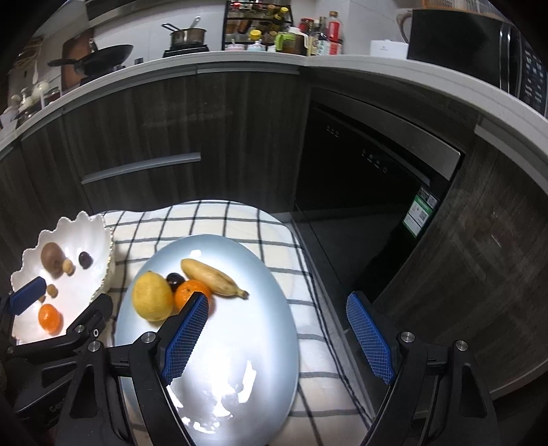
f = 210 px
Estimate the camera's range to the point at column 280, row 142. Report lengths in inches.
Approx. 31.2in.
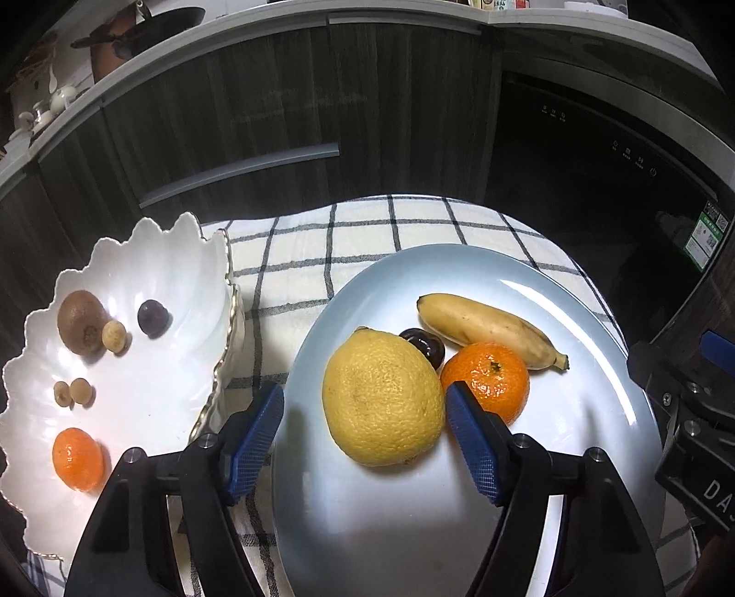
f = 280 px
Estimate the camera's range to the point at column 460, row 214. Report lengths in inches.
Approx. 10.9in.
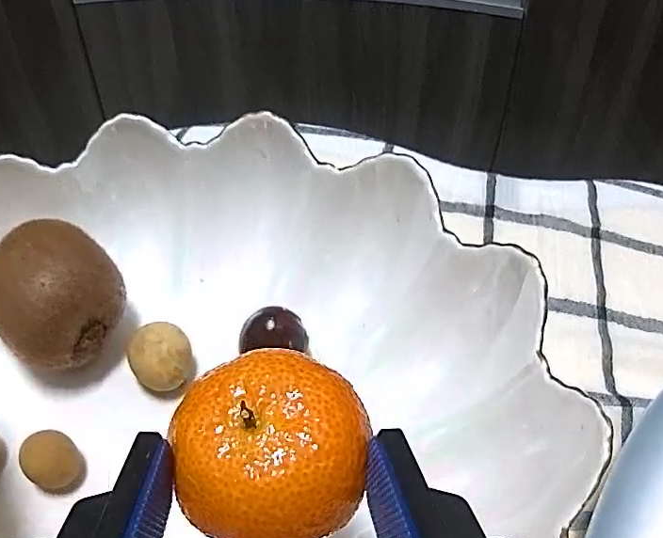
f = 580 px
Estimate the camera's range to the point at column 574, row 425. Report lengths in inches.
Approx. 6.3in.
